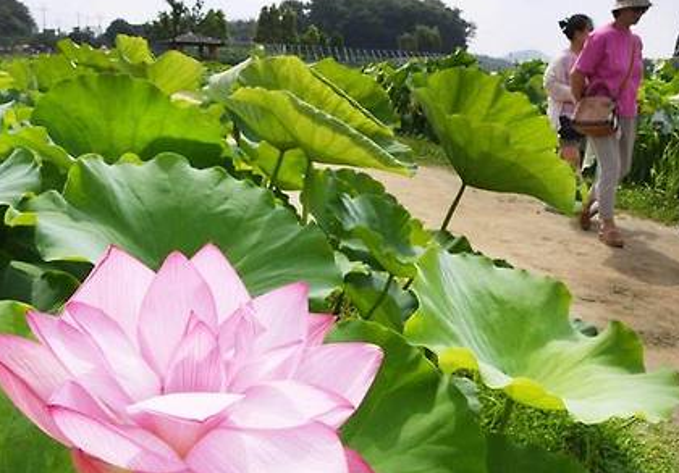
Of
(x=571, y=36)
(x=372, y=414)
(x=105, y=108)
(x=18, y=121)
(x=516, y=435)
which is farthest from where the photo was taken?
(x=571, y=36)

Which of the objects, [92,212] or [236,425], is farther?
[92,212]

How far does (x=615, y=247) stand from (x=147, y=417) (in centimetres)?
407

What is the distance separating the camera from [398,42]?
40.1 meters

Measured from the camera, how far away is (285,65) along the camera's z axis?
53.1 inches

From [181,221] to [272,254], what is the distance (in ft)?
0.33

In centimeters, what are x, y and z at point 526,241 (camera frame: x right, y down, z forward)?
(91, 2, 431)

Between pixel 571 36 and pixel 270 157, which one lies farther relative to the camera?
pixel 571 36

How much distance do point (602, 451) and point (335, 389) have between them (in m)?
1.73

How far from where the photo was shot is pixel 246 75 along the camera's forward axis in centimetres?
140

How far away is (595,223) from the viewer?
480 centimetres

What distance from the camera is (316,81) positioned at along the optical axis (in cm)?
134

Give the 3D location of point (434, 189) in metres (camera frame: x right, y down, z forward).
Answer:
(0.63, -0.31, 5.95)

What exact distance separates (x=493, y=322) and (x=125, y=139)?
574 millimetres

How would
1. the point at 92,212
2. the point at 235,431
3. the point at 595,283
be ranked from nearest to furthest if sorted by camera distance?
the point at 235,431 → the point at 92,212 → the point at 595,283

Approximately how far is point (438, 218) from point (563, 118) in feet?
3.02

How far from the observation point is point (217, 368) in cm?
40

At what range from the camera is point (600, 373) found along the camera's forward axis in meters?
1.03

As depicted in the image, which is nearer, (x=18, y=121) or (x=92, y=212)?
(x=92, y=212)

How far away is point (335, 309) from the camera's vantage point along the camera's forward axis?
153cm

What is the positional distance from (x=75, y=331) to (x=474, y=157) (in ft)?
3.47

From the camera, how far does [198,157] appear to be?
1266mm

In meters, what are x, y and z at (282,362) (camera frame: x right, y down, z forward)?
(-0.03, 0.06, 0.41)
